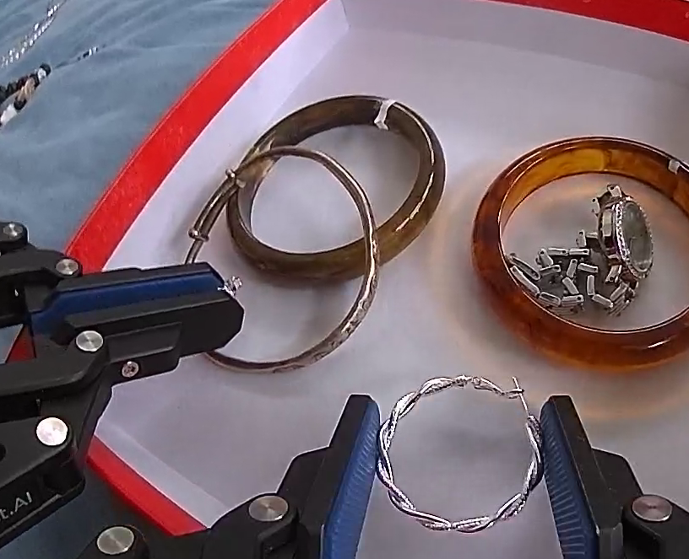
So how far away from us is the watch at (630, 233) in this picture? (Unit: mm) A rough figure will do. Spell it out. -> One hundred twenty-two millimetres
So how far away from us is the spot at (498, 227) in this picture? (Unit: mm) A rough figure will do. Spell it out. -> One hundred thirty-six millimetres
So how far away from us is the spot at (272, 137) in this picture? (Unit: mm) A rough figure will do. Spell it out. -> One hundred eighty-five millimetres
So how far away from us is the spot at (539, 206) in this picture? (Unit: mm) A rough figure will do. Spell it out. -> One hundred forty-four millimetres
So how far away from us is the spot at (277, 283) in this picture? (Unit: mm) A rough figure will do. Spell it out. -> One hundred sixty-one millimetres
So how far away from us is the spot at (175, 353) in this picture? (Unit: mm) A rough figure will do. Spell it out. -> One hundred twenty-three millimetres
does the spot at (560, 504) sit closer to the lens than the spot at (607, 313) does
True or false? -> True
